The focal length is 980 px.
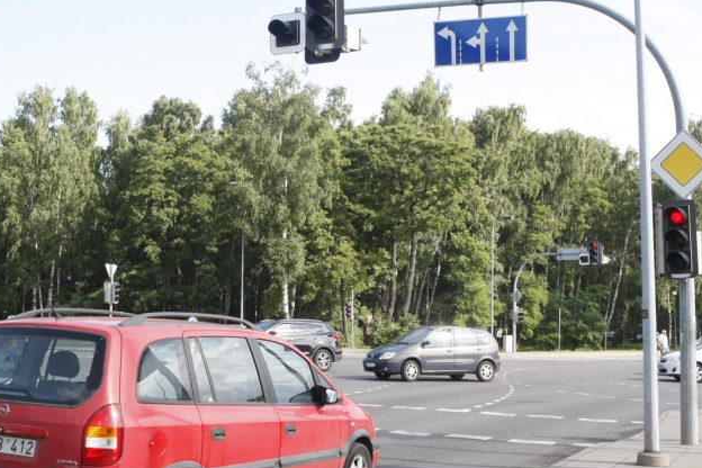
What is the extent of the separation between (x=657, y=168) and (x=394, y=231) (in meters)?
47.2

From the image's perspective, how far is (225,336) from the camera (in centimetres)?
691

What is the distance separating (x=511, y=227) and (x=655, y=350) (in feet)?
195

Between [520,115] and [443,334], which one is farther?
[520,115]

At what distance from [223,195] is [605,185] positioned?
33.5 meters

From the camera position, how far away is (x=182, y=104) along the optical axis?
76695 mm

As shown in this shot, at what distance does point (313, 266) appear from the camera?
2189 inches

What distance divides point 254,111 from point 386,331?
1465cm

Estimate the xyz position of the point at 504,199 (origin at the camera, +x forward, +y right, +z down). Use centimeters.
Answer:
(6630, 1028, -232)

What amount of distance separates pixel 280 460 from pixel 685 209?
6.75 meters

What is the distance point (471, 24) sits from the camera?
12.5 meters

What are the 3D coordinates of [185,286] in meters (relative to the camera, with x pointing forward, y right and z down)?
(65.12, -11.10, 3.50)

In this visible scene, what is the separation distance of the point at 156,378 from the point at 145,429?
409 mm

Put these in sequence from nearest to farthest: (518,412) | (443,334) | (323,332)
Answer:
(518,412) → (443,334) → (323,332)

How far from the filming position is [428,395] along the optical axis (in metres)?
22.0

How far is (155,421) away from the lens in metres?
5.91

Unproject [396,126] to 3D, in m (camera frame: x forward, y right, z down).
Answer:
(58.26, 2.70, -6.39)

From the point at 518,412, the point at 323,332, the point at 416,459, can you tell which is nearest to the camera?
the point at 416,459

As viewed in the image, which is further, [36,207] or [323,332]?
[36,207]

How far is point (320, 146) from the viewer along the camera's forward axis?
54870 mm

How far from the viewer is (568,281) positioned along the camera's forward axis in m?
78.5

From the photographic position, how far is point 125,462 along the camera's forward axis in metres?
5.66

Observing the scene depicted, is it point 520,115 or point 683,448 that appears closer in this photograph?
point 683,448
